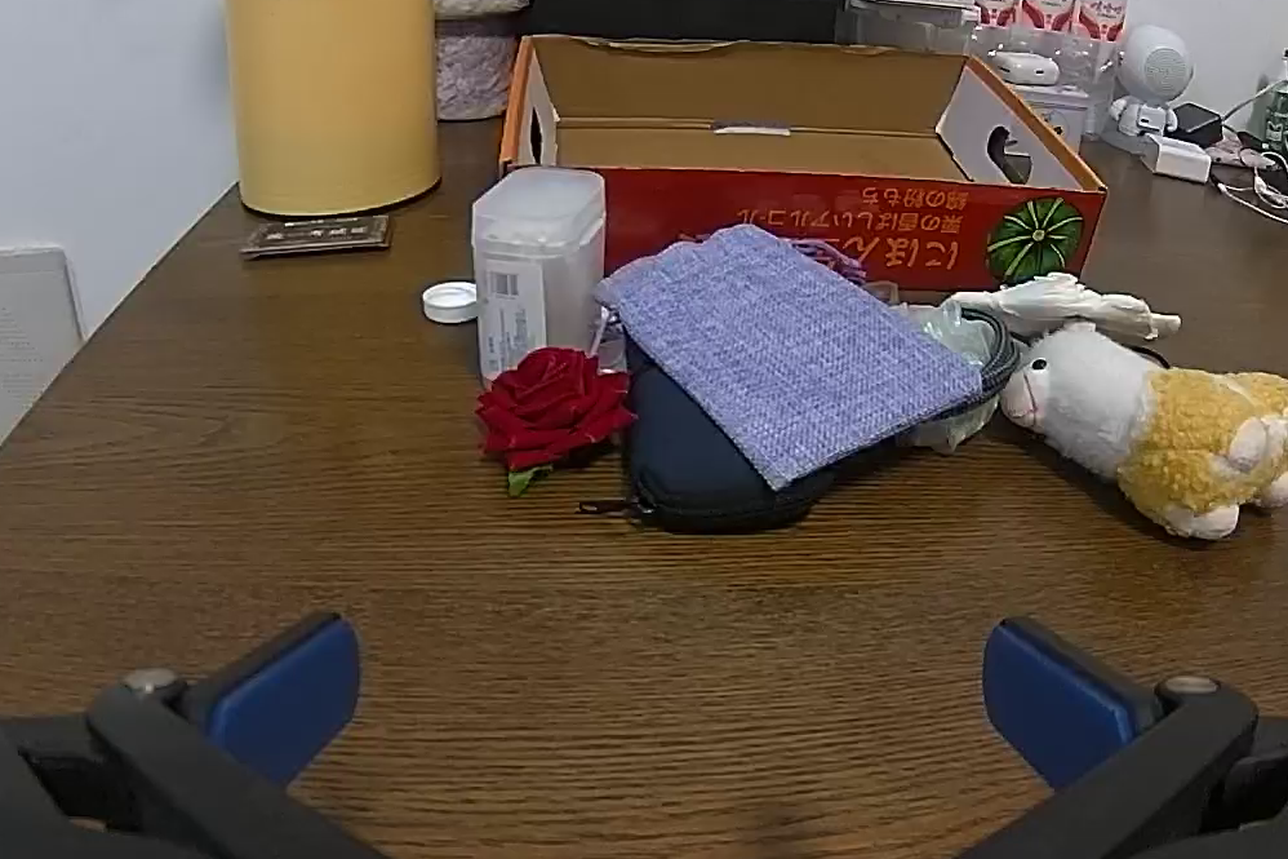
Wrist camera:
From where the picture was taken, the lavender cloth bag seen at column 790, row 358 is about 0.354 m away.
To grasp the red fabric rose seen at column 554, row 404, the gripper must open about 0.055 m.
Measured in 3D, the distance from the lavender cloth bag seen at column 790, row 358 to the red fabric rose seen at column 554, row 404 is 0.089 m.
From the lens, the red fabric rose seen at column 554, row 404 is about 0.344 m away.
